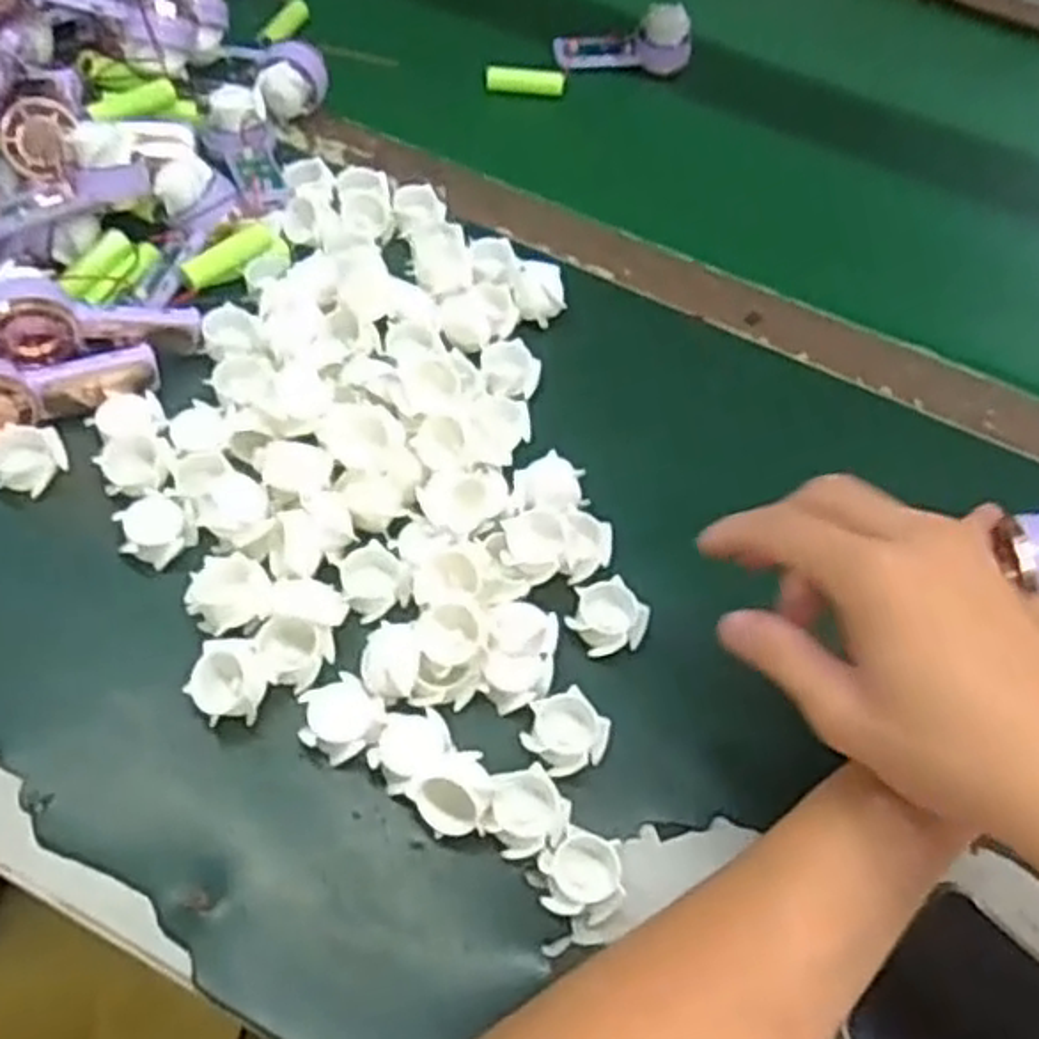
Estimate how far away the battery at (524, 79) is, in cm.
67.5
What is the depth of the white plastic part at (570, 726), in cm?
40.7
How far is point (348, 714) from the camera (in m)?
0.396
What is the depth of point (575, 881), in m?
0.372
